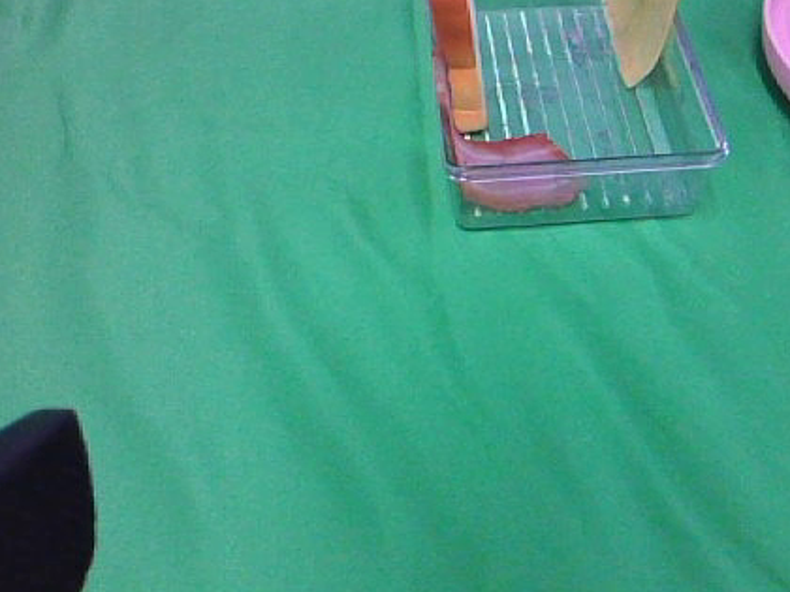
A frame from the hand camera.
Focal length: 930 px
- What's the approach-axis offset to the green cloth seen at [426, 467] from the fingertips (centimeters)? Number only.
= 21.8
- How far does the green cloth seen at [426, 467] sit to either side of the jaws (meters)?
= 0.012 left
